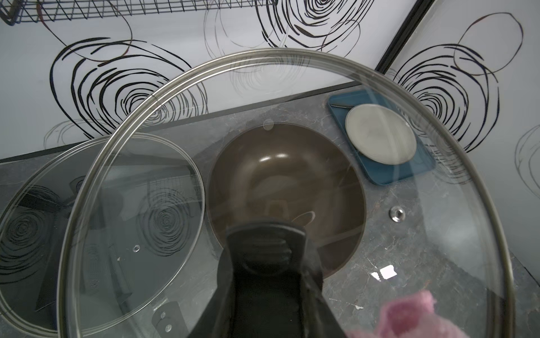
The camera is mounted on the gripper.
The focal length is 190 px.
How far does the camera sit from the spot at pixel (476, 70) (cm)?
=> 46.7 centimeters
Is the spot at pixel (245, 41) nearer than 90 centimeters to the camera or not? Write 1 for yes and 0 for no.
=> 1
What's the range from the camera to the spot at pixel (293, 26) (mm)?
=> 462 millimeters
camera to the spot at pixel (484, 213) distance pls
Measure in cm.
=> 13.1 centimeters
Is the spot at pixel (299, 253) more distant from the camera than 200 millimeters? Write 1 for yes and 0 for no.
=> 0
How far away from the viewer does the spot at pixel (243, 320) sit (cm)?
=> 7.7 centimeters
